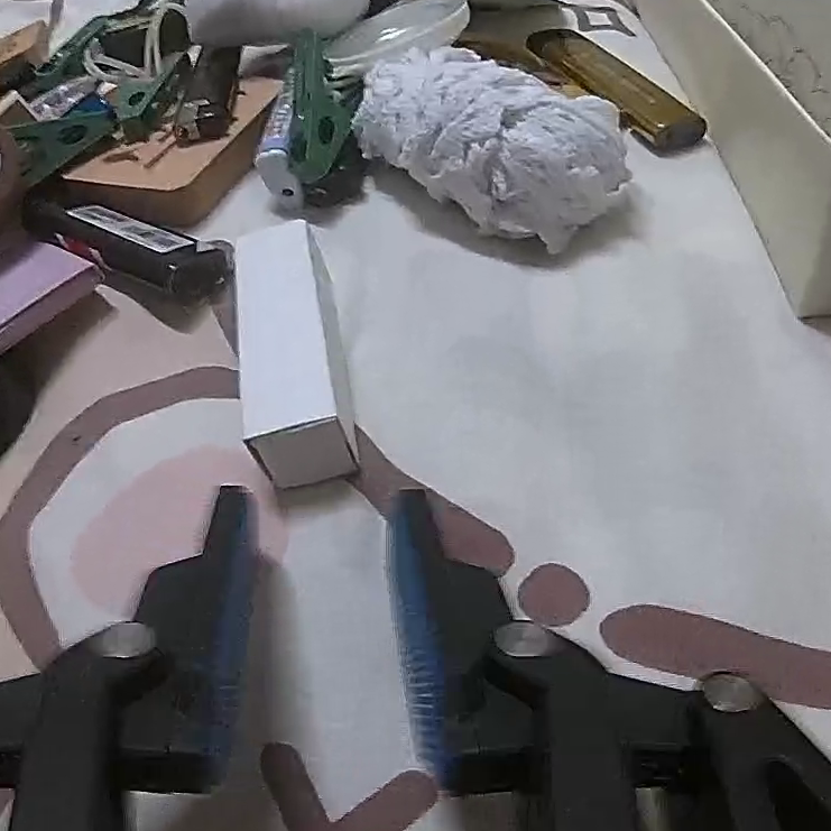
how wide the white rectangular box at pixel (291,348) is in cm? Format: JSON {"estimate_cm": 2.1}
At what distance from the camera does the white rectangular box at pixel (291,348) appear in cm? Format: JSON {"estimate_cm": 14.3}
